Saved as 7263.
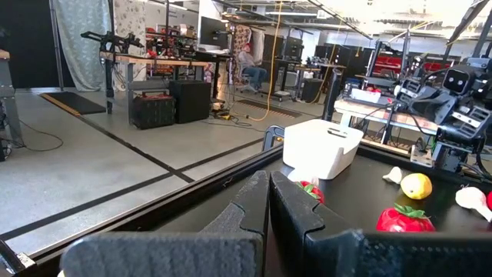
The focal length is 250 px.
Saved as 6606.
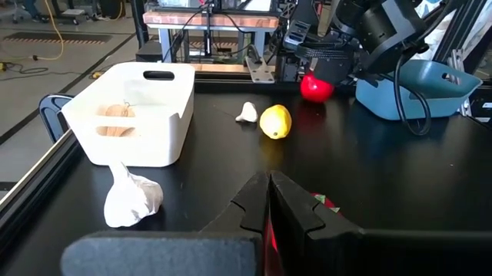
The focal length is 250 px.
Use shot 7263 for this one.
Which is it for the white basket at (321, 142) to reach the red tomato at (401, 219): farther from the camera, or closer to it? closer
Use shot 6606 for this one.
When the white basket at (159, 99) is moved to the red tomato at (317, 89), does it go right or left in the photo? right
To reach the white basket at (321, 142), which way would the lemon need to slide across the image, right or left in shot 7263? left
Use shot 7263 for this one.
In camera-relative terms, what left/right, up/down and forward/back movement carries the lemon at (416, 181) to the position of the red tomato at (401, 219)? left: 13.5 cm, down: 2.2 cm and back: 16.8 cm
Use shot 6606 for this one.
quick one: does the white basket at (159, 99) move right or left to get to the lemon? right
